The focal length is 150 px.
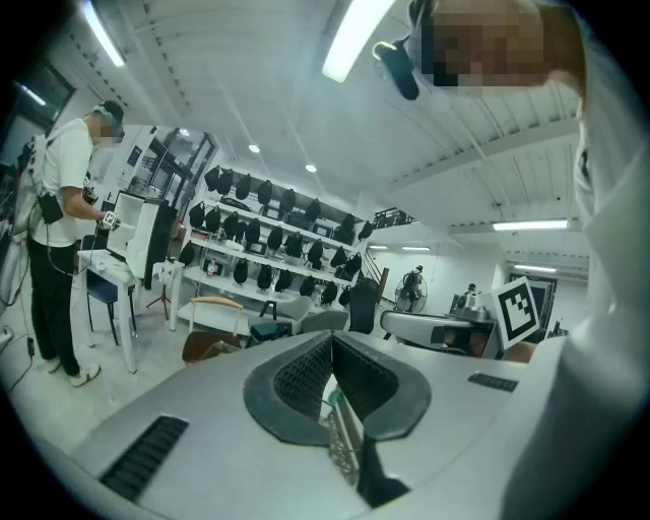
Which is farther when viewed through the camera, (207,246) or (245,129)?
(245,129)

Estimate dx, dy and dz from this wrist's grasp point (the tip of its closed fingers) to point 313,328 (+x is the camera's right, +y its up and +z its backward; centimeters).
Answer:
(-13.0, -54.2, -111.5)

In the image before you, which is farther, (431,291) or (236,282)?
(431,291)

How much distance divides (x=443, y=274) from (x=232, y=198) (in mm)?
5265

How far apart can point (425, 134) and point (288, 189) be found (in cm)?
166.1

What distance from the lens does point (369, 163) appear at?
215.3 centimetres

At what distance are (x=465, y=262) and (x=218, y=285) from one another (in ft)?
17.240

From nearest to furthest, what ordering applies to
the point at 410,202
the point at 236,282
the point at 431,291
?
the point at 236,282 < the point at 410,202 < the point at 431,291

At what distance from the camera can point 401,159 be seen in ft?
6.063

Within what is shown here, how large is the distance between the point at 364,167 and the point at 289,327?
259.7 centimetres

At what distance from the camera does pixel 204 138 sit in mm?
4107

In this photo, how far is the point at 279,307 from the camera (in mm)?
1559

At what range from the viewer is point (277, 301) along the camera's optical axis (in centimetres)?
155.5

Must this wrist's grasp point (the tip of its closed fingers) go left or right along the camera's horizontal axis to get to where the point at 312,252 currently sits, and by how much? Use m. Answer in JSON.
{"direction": "left", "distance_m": 0.172}

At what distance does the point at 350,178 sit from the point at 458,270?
3.802 metres

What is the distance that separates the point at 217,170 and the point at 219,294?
1.588 meters

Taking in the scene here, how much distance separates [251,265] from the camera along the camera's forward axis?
182.6 cm

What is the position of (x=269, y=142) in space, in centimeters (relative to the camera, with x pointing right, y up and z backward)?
(-91.5, 182.4, -199.9)

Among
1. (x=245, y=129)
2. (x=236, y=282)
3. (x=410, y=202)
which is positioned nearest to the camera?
(x=236, y=282)

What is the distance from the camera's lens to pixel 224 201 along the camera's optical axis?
1404 mm

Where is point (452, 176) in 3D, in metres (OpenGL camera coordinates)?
(1.728, 1.140, -1.631)

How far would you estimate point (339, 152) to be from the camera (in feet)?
6.946

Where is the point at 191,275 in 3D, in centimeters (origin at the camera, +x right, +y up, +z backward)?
(-140.4, -18.1, -127.2)

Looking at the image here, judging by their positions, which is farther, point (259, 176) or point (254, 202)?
point (254, 202)

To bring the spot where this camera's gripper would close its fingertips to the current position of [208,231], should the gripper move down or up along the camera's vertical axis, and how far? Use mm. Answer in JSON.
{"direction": "up", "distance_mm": 321}

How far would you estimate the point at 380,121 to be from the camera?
1.348 metres

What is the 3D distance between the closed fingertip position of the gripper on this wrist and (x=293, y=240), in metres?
1.501
